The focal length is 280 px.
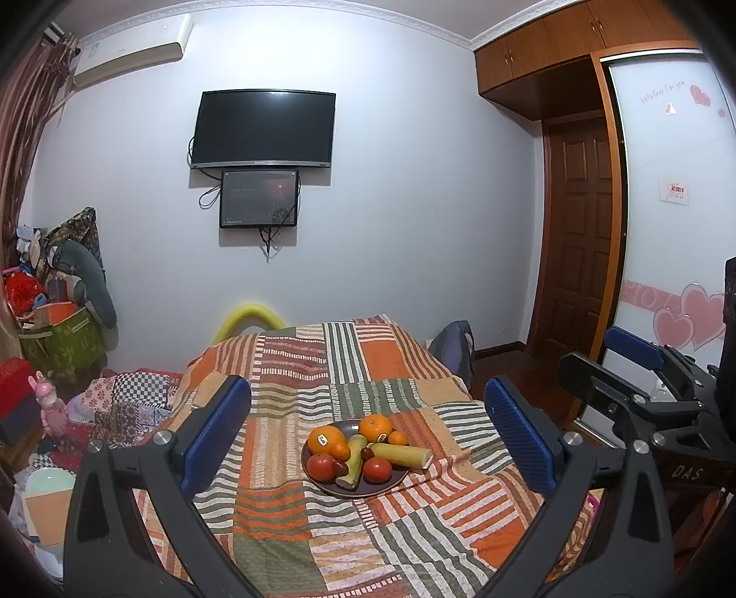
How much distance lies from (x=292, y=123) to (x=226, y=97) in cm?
40.3

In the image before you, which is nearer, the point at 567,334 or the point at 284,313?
the point at 284,313

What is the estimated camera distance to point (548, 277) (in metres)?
1.962

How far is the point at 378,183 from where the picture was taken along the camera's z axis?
1.527 metres

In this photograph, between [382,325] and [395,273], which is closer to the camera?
[382,325]

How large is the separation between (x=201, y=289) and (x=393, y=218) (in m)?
1.156

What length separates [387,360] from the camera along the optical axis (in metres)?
0.797

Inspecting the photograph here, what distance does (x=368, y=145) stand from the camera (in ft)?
4.758

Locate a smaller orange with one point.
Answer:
(398,439)

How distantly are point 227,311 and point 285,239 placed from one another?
1.643 ft

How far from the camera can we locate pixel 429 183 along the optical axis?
64.39 inches

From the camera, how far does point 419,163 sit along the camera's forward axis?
5.184 ft

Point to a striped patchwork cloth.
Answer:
[293,368]

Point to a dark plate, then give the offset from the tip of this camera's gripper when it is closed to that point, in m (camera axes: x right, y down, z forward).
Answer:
(393, 478), offset (0.039, 0.267, 0.267)

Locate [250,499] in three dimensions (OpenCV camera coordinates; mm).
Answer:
(-189, 322, 332)

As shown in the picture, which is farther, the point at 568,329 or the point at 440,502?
the point at 568,329

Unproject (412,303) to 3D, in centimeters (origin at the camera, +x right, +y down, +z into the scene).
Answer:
(27.7, 4.6, 179.8)

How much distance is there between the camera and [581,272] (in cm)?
164.4

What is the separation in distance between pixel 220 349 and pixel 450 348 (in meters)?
1.347

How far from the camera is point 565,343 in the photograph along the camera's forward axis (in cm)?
180.4
